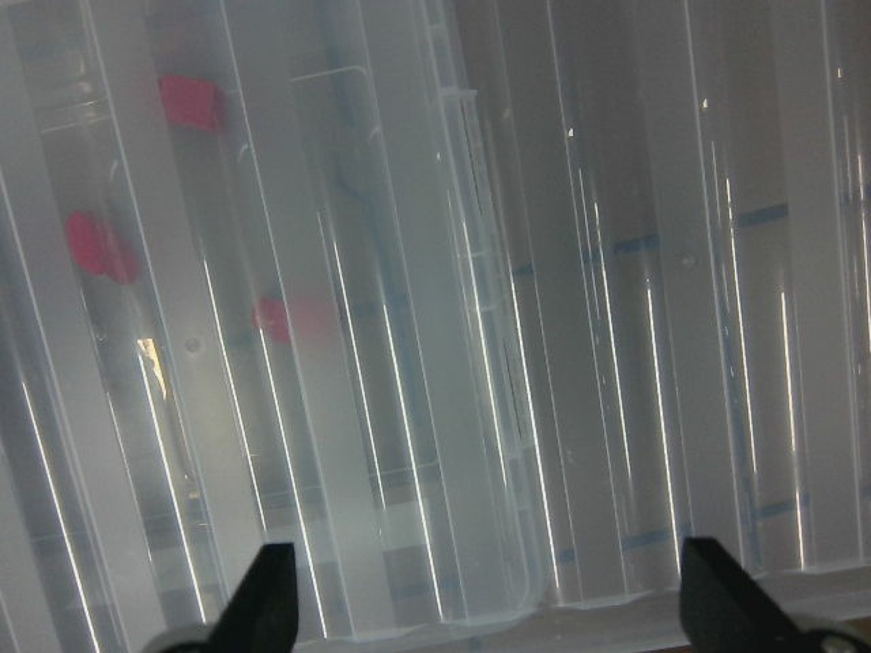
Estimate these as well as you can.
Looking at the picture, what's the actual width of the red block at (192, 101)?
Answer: It's about 2.9 cm across.
